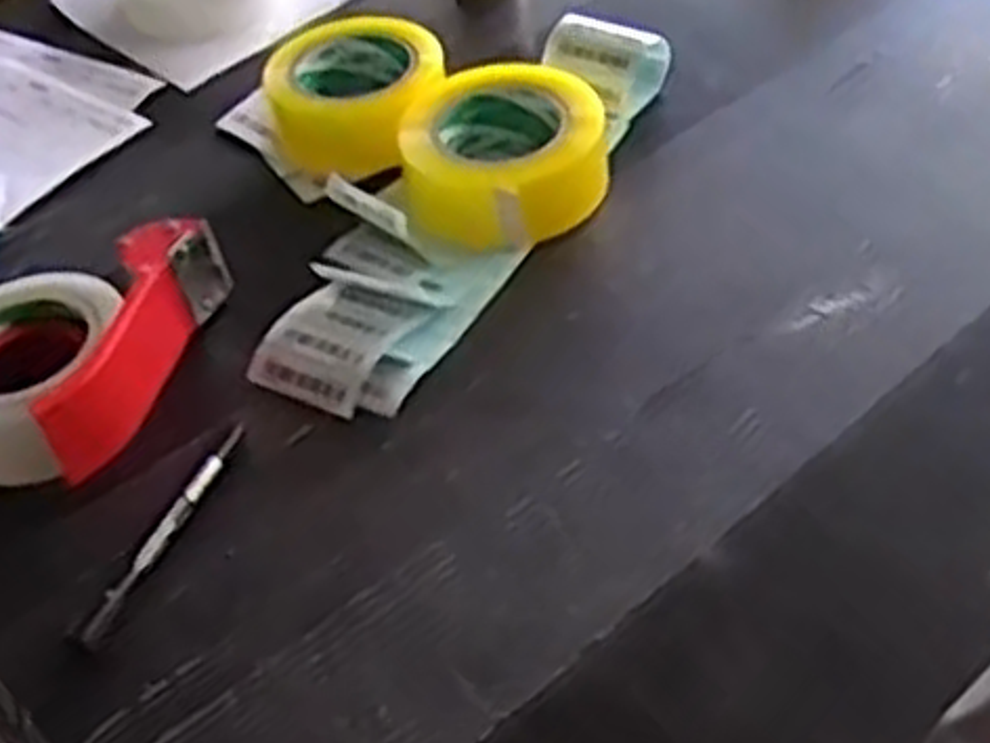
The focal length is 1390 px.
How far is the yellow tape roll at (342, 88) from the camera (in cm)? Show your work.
Edges: (262, 73), (446, 73)
Physical size parallel to the image plane ≈ 12.2 cm
Size in pixels = 446 - 262 = 184 px
Distance from the camera = focal length × physical size / size in pixels = 1390 × 12.2 / 184 = 92.2 cm
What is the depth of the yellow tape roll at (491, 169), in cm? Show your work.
Edges: (399, 156), (609, 156)
Physical size parallel to the image plane ≈ 12.8 cm
Size in pixels = 609 - 399 = 210 px
Distance from the camera = focal length × physical size / size in pixels = 1390 × 12.8 / 210 = 84.7 cm
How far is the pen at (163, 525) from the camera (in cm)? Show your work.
Edges: (243, 429), (77, 646)
Physical size parallel to the image plane ≈ 13.4 cm
Size in pixels = √((243 - 77)² + (646 - 429)²) = 273 px
Distance from the camera = focal length × physical size / size in pixels = 1390 × 13.4 / 273 = 68.2 cm
